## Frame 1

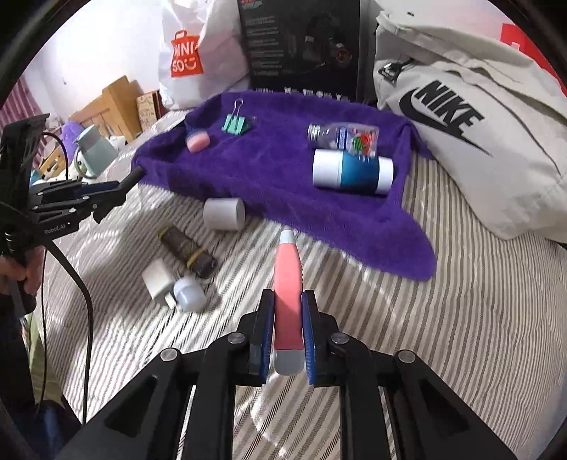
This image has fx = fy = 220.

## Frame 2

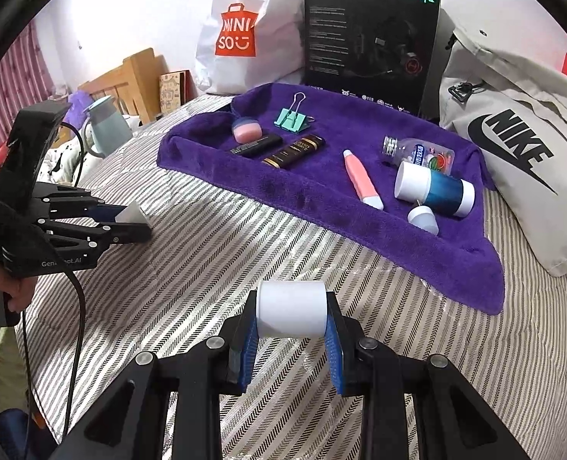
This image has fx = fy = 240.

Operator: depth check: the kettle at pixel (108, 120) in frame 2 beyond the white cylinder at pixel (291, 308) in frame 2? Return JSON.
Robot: {"value": true}
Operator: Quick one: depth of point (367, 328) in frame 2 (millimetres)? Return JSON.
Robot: {"value_mm": 140}
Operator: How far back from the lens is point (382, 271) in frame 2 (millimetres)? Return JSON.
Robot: {"value_mm": 165}
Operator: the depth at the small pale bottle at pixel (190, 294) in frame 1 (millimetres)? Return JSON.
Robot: {"value_mm": 153}
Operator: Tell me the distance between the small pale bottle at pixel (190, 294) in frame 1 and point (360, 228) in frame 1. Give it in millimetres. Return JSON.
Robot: {"value_mm": 137}
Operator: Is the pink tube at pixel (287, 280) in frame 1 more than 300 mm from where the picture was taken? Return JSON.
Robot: {"value": false}
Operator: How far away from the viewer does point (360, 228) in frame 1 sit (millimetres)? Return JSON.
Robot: {"value_mm": 149}
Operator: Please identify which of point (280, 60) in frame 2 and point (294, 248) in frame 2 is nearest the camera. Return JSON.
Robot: {"value": "point (294, 248) in frame 2"}
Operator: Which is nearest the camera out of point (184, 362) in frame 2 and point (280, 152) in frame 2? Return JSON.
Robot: {"value": "point (184, 362) in frame 2"}
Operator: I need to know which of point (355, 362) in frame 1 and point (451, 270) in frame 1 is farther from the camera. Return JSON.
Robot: {"value": "point (451, 270) in frame 1"}
